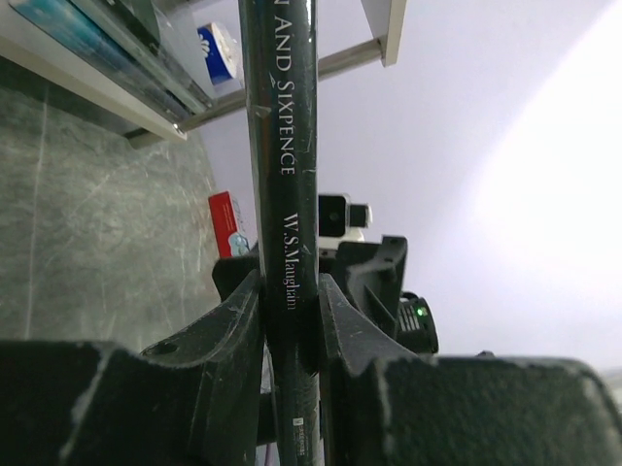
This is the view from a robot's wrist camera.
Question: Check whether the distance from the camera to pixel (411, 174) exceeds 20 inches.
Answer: Yep.

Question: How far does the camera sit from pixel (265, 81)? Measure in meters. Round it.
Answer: 0.09 meters.

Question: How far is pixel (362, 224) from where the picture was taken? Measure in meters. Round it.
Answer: 0.37 meters.

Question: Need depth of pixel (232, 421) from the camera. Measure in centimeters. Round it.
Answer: 8 centimeters.

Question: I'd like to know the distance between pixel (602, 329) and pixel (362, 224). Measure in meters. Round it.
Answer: 0.70 meters.

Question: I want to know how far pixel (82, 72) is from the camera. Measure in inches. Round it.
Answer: 12 inches.

